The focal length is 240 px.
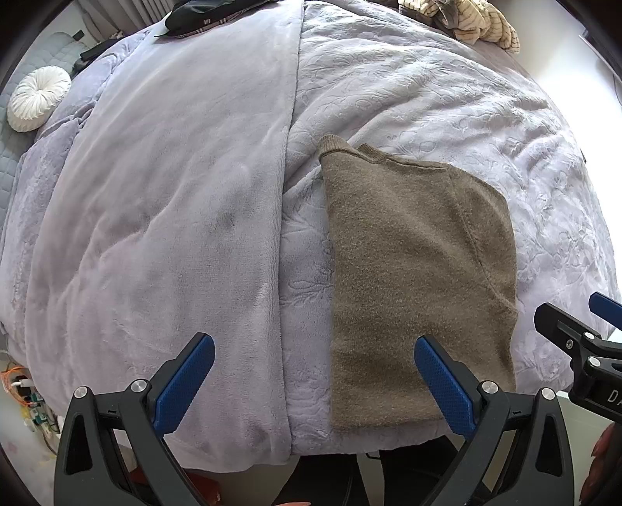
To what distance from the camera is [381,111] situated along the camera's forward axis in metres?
0.29

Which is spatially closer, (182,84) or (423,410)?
(423,410)

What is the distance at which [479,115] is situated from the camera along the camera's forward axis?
0.28 metres

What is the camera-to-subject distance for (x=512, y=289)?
0.20 m

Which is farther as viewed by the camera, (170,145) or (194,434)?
(170,145)

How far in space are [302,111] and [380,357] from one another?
1.035 feet

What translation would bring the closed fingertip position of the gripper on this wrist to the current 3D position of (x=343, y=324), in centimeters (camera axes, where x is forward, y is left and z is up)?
(6.4, -2.6, -1.6)

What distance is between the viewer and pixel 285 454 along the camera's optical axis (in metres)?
0.19

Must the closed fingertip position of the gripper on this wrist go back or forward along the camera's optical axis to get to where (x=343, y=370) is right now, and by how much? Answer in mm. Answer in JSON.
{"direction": "forward", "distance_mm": 61}

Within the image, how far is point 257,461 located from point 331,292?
20.8 cm

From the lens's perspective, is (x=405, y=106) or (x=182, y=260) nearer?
(x=182, y=260)

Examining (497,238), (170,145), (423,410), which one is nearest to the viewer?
(423,410)

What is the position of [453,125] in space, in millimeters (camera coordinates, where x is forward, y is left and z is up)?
(281, -219, 214)

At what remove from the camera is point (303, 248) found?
245 mm

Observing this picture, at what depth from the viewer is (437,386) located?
0.09m

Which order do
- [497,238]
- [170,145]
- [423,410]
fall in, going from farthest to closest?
[170,145] > [497,238] > [423,410]

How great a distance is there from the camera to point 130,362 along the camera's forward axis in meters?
0.21

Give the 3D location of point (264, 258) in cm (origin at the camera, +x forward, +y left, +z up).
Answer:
(23.8, 4.8, 0.5)

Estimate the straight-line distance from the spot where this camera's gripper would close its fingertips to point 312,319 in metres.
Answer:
0.10

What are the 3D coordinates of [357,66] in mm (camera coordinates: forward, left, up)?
(303, -76, 335)

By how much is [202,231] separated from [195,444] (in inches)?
9.56

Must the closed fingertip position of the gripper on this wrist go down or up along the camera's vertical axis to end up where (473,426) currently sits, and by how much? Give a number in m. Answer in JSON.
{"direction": "down", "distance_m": 0.021}

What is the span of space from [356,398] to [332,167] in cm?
21.8

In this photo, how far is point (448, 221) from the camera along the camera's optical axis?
0.719ft

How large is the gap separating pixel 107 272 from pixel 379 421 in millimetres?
361

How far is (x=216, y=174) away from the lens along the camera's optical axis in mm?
260

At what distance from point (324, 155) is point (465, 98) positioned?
32.0 centimetres
